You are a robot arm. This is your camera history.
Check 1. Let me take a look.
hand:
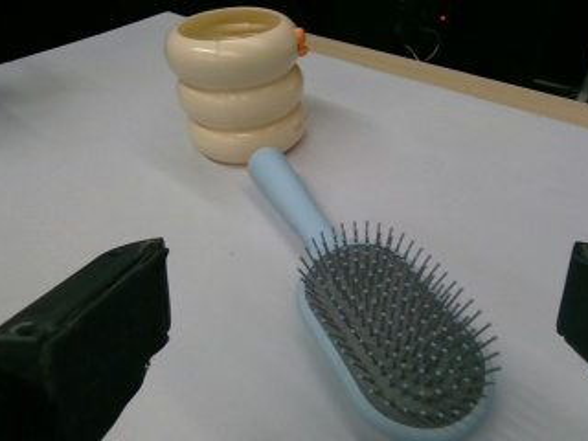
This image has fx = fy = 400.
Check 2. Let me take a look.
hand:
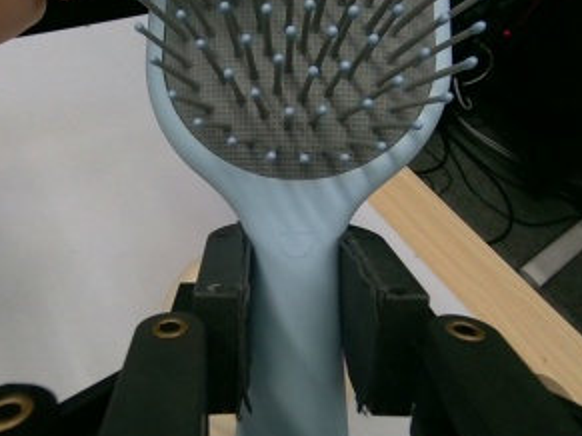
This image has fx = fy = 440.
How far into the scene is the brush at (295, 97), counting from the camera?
9.3 centimeters
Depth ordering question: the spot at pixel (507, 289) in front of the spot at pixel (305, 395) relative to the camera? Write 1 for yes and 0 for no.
0
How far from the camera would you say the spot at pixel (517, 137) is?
145.8 centimeters
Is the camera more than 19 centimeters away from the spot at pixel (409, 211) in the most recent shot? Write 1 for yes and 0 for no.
1
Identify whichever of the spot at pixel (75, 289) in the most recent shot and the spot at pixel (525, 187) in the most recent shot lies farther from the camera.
the spot at pixel (525, 187) in the most recent shot
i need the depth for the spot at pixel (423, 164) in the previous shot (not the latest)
31.5 centimeters
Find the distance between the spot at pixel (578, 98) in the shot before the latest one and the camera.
134.6 centimeters
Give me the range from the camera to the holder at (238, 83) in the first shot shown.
28.4 centimeters
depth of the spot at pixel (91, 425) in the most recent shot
6.0 centimeters
